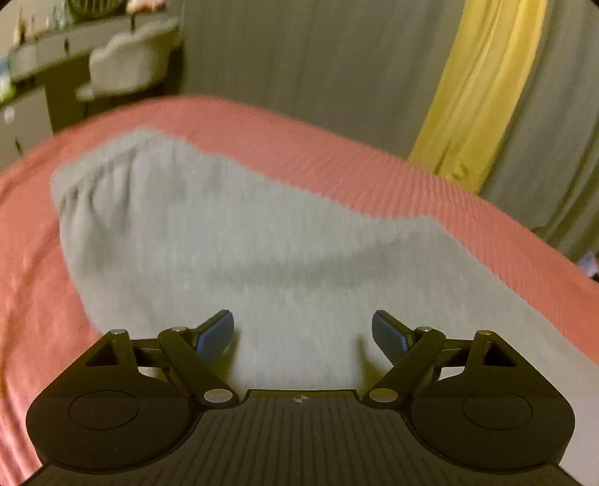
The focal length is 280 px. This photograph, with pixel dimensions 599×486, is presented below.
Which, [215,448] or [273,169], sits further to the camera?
[273,169]

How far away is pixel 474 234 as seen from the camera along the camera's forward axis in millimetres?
356

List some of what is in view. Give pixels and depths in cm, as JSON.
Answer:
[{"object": "pink bedspread", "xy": [299, 138], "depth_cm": 44.5}, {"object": "grey chair", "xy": [131, 60], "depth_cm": 80.4}, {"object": "yellow panel", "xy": [482, 86], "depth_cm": 74.0}]

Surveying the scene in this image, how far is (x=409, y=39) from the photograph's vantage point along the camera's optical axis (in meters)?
0.740

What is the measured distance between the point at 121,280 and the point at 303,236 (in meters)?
0.149

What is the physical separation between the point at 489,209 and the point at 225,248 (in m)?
0.469

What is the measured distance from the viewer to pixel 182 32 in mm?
1017

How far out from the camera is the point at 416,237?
0.806 ft

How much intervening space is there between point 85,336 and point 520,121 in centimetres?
126.1

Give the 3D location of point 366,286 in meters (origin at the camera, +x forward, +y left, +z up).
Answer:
(0.219, -0.052, -0.032)

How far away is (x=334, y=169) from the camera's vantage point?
398mm

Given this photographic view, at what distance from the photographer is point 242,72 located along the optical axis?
1070mm

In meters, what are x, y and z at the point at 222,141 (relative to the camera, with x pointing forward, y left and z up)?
(0.375, 0.114, 0.152)

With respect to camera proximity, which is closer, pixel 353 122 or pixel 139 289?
pixel 139 289

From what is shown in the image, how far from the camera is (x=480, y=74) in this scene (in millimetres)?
717

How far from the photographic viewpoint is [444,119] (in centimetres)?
89.2

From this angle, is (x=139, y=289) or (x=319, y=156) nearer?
(x=139, y=289)

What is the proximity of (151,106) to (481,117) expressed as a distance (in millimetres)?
1061
